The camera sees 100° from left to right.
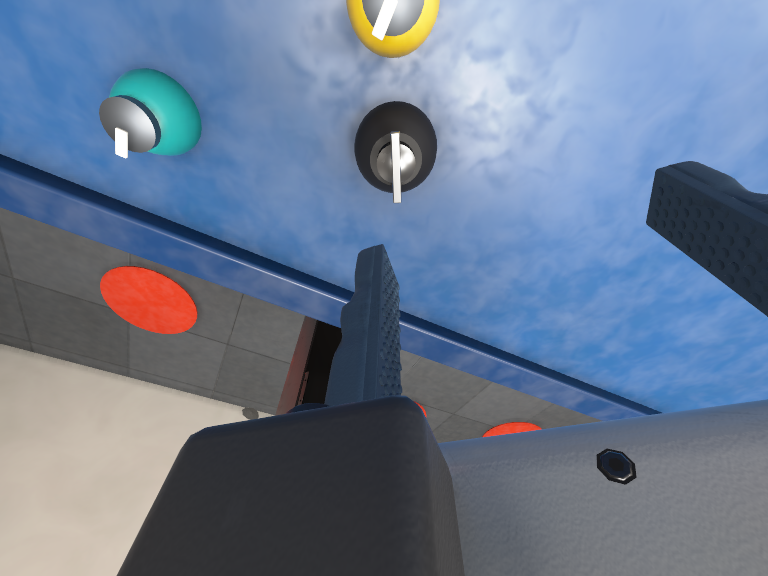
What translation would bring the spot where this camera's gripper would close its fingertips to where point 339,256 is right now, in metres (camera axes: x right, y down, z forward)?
(-0.056, -0.027, 0.246)

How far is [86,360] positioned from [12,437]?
0.450 m

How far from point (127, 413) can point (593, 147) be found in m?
2.455

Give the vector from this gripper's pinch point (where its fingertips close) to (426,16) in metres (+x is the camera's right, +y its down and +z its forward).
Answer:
(0.026, -0.177, 0.087)

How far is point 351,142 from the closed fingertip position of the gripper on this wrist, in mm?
212

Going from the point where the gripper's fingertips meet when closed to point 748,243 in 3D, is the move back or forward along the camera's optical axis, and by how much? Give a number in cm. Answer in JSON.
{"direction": "back", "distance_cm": 5.4}

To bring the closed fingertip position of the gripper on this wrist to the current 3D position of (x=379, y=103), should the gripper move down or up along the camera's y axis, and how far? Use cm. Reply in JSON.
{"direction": "up", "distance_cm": 15.1}

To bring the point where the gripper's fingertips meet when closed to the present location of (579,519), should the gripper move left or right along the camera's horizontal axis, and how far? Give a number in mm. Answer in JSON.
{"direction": "right", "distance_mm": 20}

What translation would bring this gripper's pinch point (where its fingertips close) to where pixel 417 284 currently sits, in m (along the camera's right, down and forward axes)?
(0.038, 0.006, 0.270)

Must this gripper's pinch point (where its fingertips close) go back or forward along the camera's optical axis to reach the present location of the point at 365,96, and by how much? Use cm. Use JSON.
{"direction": "forward", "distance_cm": 14.3}

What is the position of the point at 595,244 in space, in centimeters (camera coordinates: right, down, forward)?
(23.9, -4.9, 36.6)

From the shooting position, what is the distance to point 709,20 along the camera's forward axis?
0.245 meters

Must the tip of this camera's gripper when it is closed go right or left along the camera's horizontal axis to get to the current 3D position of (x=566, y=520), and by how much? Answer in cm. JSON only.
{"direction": "right", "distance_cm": 1.9}

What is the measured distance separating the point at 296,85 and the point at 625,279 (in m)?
0.421

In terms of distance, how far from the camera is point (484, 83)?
0.894 ft

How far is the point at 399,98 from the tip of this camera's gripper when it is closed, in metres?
0.211

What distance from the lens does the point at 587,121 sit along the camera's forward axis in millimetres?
289

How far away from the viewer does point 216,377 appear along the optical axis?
1.996 meters

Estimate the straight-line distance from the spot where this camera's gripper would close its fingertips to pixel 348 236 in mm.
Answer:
238

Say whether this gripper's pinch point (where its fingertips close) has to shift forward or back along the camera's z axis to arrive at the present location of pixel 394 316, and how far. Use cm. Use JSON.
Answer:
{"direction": "back", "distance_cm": 1.9}
